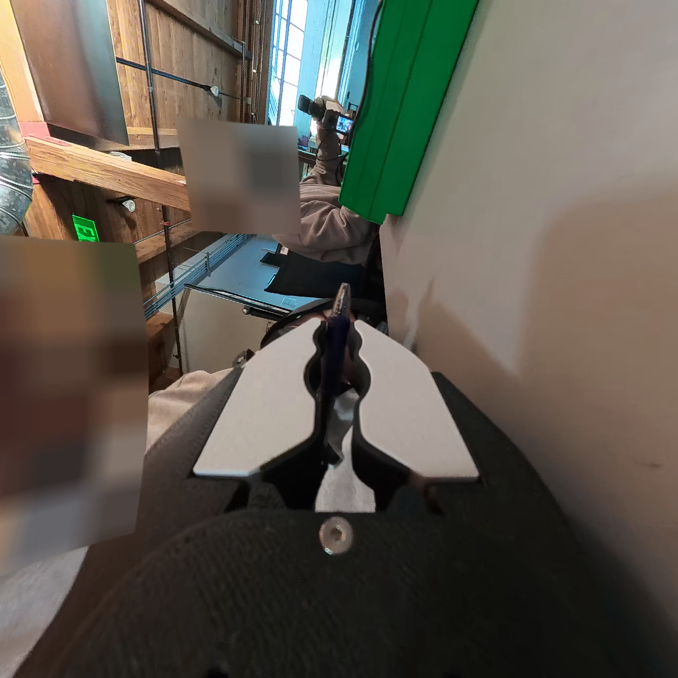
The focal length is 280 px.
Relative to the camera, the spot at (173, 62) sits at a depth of 140.7 inches.
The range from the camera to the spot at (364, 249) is 42.1 inches.
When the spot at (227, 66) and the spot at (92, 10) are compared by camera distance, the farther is the spot at (227, 66).
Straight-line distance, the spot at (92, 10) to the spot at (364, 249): 83.3 inches.
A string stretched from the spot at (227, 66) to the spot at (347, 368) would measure 261.5 inches.
